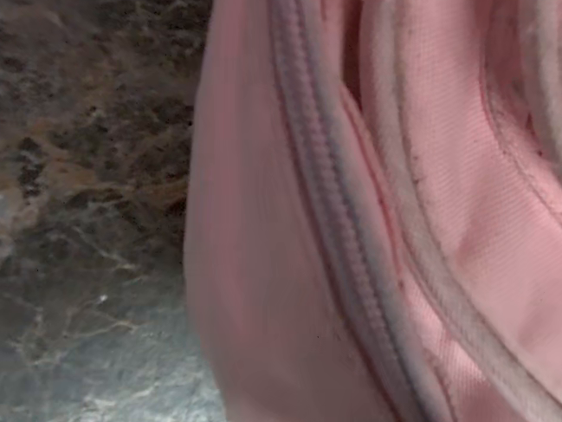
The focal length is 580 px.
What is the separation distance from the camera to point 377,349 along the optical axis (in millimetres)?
95

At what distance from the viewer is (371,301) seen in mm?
94

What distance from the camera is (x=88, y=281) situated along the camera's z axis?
152mm

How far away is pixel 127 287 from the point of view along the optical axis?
15.4 centimetres

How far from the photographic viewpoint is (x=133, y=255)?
15.3 cm

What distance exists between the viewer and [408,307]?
9.6 centimetres

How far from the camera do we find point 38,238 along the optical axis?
5.84 inches

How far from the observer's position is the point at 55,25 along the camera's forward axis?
141mm

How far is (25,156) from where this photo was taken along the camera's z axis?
14.5cm
